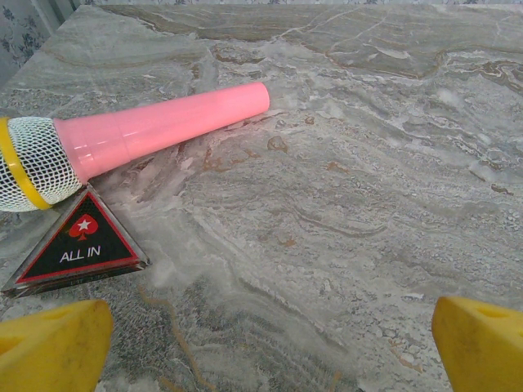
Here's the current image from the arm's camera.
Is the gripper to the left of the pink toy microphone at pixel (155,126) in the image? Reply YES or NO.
NO.
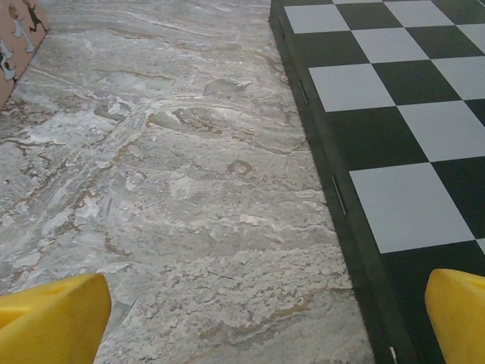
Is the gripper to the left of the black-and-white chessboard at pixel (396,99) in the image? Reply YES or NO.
YES.
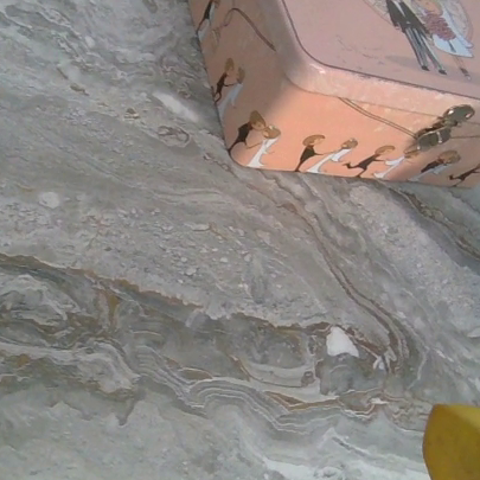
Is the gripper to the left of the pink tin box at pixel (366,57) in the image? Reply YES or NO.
YES.
